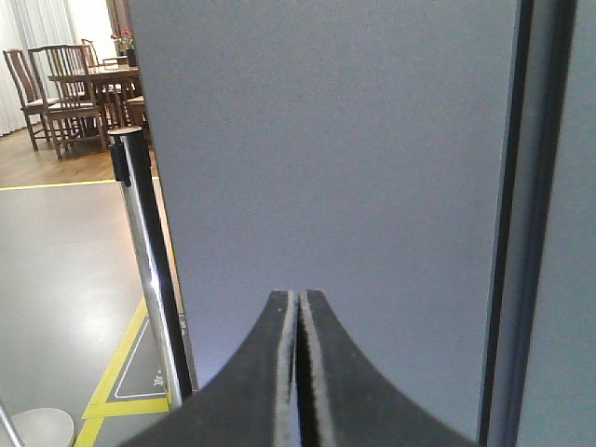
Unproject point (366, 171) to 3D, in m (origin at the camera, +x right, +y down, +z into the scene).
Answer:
(0.079, -0.041, 0.518)

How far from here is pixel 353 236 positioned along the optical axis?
546mm

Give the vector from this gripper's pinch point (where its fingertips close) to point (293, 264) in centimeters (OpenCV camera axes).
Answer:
(-0.3, 3.7, 43.4)

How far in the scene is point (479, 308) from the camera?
581mm

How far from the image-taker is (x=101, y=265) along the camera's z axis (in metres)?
2.39

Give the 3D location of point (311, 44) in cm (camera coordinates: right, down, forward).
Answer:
(1.5, -16.7, 47.0)

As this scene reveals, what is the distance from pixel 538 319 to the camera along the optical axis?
0.57 m

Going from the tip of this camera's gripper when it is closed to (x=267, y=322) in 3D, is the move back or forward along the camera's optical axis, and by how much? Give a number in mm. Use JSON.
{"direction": "back", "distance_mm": 23}

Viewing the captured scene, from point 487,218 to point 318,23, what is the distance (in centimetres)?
28.8

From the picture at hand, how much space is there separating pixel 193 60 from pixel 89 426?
52.48 inches

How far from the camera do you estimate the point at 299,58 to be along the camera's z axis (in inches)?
18.69

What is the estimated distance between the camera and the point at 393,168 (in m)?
0.52

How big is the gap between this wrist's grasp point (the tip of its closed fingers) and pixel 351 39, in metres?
0.41

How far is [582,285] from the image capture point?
1.781 feet

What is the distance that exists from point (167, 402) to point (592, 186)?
134.6 centimetres

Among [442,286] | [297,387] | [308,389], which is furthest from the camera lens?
[442,286]

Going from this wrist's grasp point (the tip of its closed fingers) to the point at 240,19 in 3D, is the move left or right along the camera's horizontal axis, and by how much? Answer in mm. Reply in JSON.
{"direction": "left", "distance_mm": 55}

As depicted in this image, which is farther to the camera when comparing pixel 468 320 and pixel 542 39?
pixel 468 320

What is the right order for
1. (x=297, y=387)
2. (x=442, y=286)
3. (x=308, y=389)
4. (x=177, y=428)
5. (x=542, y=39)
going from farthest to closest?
(x=442, y=286), (x=542, y=39), (x=297, y=387), (x=308, y=389), (x=177, y=428)

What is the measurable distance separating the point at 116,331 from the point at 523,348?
1618 mm

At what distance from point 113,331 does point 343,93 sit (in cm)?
166.1

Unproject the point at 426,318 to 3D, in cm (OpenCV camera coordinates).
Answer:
(16.3, 13.9, 58.4)

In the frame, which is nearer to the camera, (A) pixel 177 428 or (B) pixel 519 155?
(A) pixel 177 428

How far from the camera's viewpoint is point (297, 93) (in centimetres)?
48.7

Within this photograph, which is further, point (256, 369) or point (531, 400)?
point (531, 400)

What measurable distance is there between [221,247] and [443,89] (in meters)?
0.30

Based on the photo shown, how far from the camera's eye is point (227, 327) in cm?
58.0
